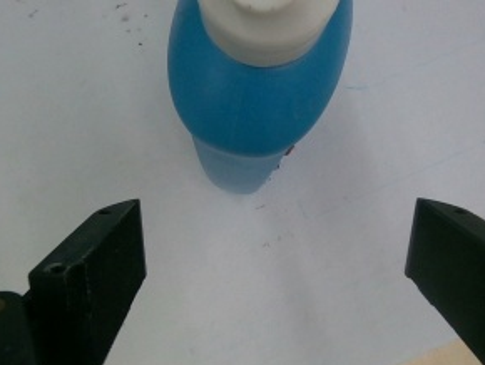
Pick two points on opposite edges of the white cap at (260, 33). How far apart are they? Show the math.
Real size ~ 2.7 cm
Opposite edges: (208, 33), (320, 33)
Apparent size = 320 - 208 = 112 px
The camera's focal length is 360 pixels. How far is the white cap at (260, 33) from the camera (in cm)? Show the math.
Depth = focal length * real size / apparent size = 360 * 2.7 / 112 = 8.7 cm
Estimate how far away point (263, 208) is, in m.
0.263
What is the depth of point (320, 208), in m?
0.264
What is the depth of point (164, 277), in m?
0.259
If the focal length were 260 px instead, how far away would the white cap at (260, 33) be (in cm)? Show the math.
Depth = focal length * real size / apparent size = 260 * 2.7 / 112 = 6.3 cm
